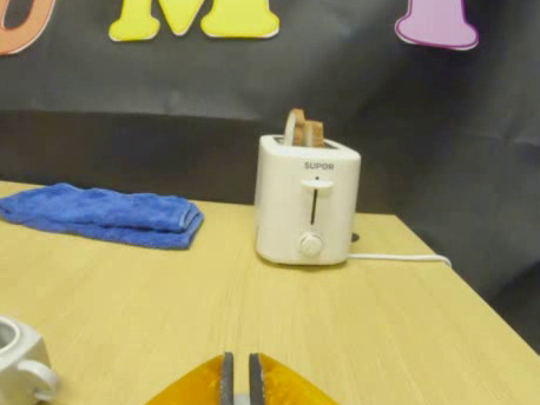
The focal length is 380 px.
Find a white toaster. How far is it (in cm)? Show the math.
Location: (308, 198)
Endpoints: (255, 196), (355, 206)
Size in the image = sqrt((355 - 255)^2 + (206 - 196)^2) = 100 px
Physical size: about 13.0 cm
Depth = focal length * physical size / size in the image = 380 * 13.0 / 100 = 49.4 cm
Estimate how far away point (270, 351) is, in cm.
29.9
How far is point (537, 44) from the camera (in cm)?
50.1
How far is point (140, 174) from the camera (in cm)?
73.3
